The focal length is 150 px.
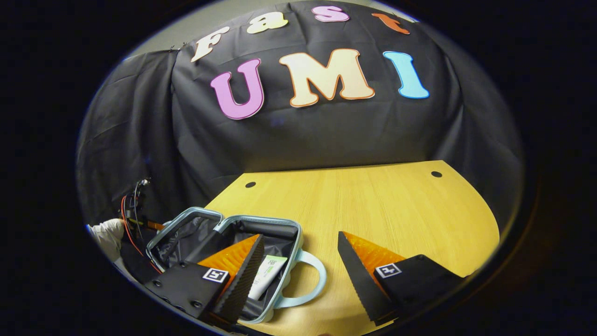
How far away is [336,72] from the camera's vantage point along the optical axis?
1.576 feet

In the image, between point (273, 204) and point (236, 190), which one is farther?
point (236, 190)

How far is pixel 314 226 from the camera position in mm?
401

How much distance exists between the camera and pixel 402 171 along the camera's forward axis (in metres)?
0.562

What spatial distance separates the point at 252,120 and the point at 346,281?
0.746 meters

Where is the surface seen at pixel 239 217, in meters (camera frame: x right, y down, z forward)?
(-0.170, 0.150, 0.389)

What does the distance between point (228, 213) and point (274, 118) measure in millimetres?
491

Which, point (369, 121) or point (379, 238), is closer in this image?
point (379, 238)

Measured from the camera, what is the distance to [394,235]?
299 millimetres

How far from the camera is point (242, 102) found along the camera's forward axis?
59.5cm

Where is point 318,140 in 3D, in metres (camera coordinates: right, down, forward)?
(0.087, -0.158, 0.642)

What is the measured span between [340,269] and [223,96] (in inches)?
34.80

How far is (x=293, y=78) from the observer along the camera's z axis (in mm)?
518

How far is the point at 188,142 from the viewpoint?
73.9 cm

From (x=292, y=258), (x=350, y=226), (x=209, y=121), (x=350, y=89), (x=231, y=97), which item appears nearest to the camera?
(x=292, y=258)

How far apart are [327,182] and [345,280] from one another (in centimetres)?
43.9

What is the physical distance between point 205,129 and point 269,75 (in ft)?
1.555

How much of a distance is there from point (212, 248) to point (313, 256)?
10.21 inches

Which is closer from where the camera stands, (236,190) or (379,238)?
(379,238)

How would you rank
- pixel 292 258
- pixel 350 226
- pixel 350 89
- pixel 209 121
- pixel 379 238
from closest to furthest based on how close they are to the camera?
pixel 292 258, pixel 379 238, pixel 350 226, pixel 350 89, pixel 209 121

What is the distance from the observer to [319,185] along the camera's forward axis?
60.0 centimetres

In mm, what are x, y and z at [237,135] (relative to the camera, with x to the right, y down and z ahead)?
(-308, -206, 685)

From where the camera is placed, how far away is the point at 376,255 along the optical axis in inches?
3.43
